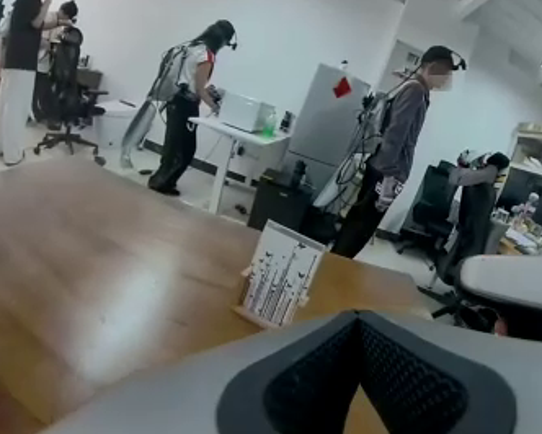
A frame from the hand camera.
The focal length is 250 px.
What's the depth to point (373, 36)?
Approx. 2.14 meters.
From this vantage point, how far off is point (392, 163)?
Approx. 1.13 meters.
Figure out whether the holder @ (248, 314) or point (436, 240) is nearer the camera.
The holder @ (248, 314).
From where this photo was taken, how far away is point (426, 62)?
Approx. 1.00 meters.
